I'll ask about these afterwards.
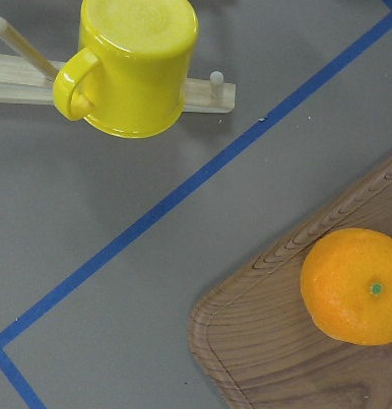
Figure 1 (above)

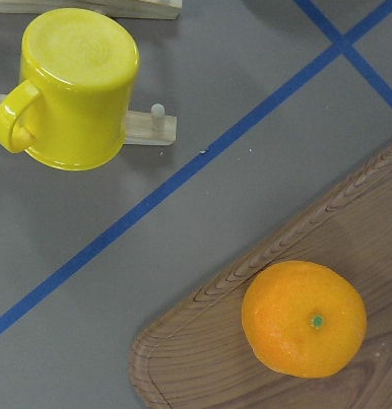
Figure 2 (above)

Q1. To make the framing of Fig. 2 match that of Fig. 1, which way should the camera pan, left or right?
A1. left

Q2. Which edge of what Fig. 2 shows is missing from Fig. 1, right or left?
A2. right

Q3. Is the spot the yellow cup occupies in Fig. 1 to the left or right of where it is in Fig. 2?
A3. right

